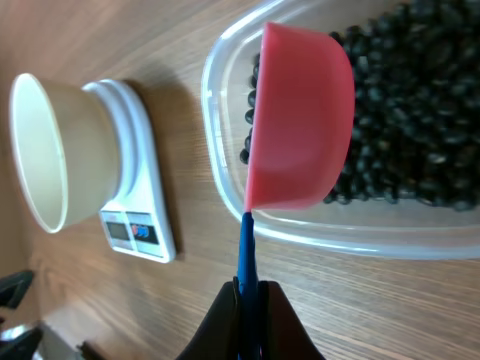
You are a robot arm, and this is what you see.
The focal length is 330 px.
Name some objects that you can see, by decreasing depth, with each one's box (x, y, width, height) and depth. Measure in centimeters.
1. white kitchen scale: [83, 79, 92, 184]; 39.3 cm
2. white cup: [10, 74, 111, 159]; 28.8 cm
3. black bean: [384, 186, 15, 18]; 16.4 cm
4. black bean: [452, 194, 24, 18]; 13.3 cm

